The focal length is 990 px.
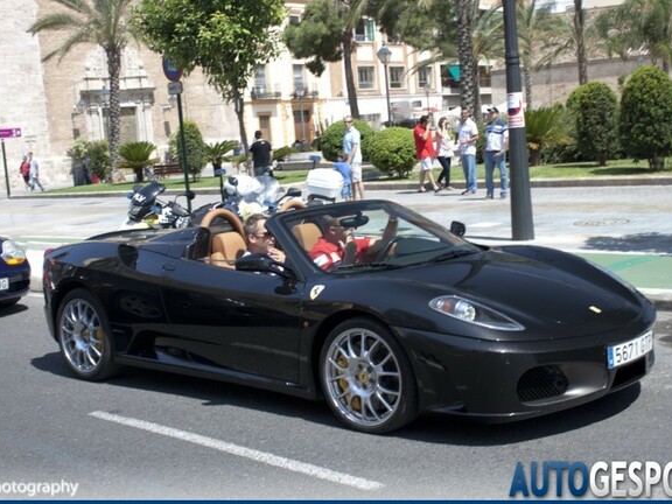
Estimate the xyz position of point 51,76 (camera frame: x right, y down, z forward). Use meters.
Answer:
(-17.39, -10.75, 60.30)

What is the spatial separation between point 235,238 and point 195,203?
751 inches

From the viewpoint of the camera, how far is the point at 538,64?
187ft

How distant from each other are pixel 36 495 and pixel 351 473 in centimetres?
168

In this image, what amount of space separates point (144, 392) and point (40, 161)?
52.6 m

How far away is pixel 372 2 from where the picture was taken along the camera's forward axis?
5011 centimetres

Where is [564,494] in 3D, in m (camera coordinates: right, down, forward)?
(1.08, 1.15, 4.69)

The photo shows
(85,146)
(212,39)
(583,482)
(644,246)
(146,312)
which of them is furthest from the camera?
(85,146)

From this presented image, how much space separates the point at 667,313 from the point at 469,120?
12.4 m

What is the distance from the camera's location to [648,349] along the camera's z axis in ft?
19.0

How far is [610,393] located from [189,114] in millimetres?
63645

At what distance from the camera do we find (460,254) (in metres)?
6.62

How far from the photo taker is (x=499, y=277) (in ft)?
19.6

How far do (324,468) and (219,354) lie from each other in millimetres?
1587

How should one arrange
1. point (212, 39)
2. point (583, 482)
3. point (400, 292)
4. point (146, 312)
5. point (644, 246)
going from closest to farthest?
point (583, 482)
point (400, 292)
point (146, 312)
point (644, 246)
point (212, 39)

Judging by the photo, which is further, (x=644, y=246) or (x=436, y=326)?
(x=644, y=246)

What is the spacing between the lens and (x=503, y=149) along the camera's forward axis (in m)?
19.1

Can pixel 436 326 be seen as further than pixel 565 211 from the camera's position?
No

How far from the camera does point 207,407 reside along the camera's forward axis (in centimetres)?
680

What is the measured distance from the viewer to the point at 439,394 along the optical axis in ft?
17.8

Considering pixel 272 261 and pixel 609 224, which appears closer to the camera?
pixel 272 261

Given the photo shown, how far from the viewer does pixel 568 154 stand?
25380mm

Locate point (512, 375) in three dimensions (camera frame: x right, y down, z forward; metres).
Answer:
(0.94, 0.66, 5.26)
